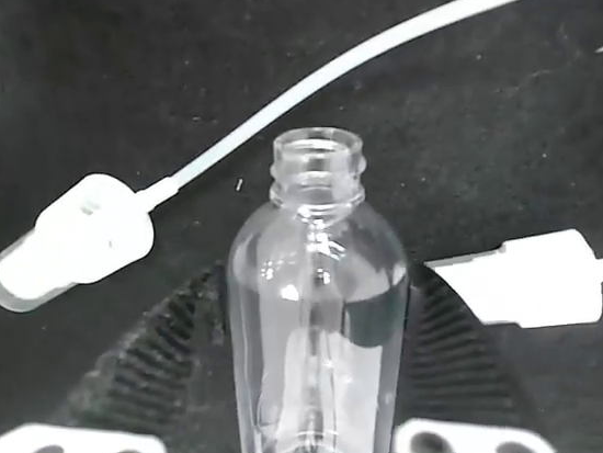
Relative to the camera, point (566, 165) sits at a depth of 12 centimetres.
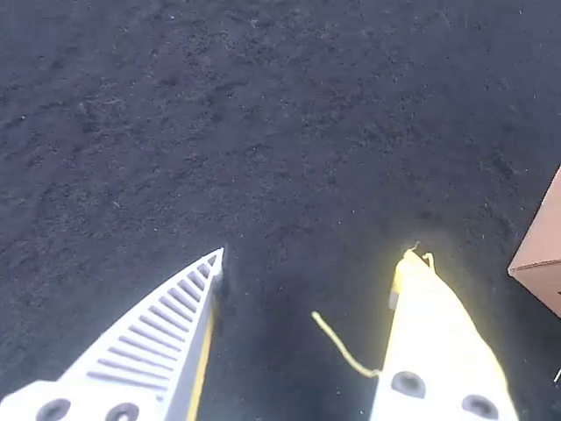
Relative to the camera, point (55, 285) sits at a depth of 16 centimetres.
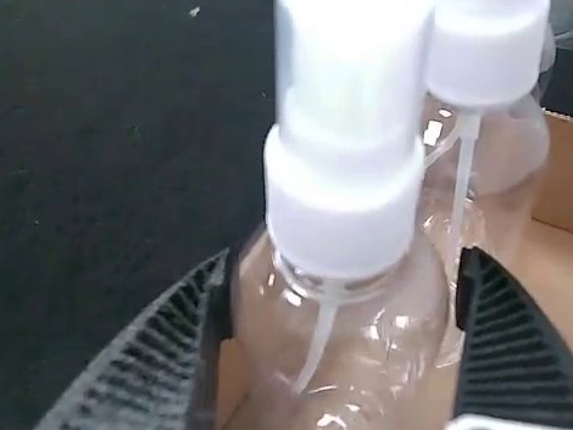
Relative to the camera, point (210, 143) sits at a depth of 27 centimetres.
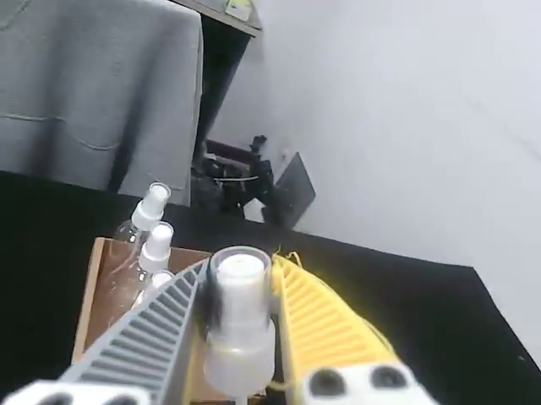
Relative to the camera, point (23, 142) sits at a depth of 59 centimetres.
